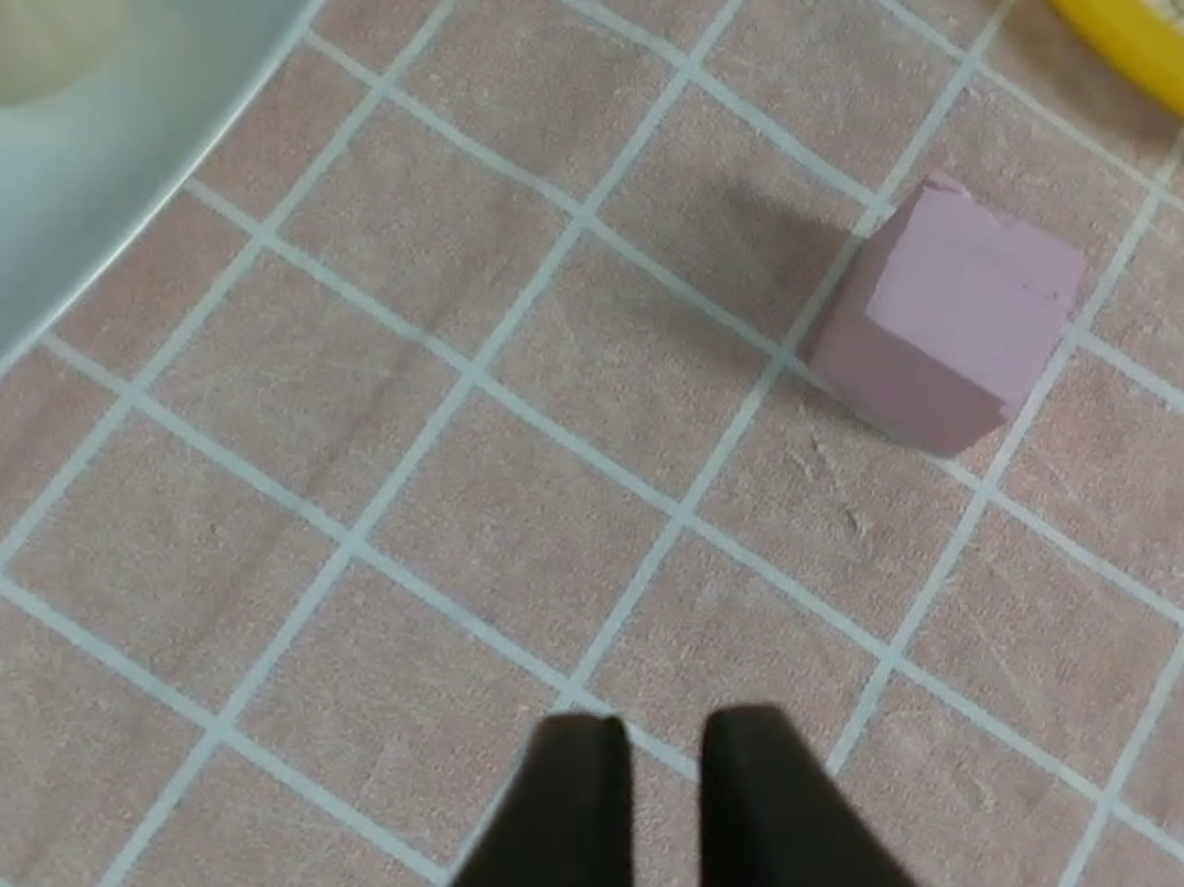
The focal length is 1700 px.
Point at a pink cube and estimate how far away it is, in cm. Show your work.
Location: (933, 352)
Edge pixels: (887, 427), (1005, 218)
Apparent span = √((1005 - 887)² + (427 - 218)²) = 240 px
Real span ≈ 4.5 cm
Distance from the camera = focal length · real span / apparent span = 1700 · 4.5 / 240 = 31.9 cm
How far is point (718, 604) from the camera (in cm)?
31.7
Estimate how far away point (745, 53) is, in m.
0.353
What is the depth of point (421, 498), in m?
0.313
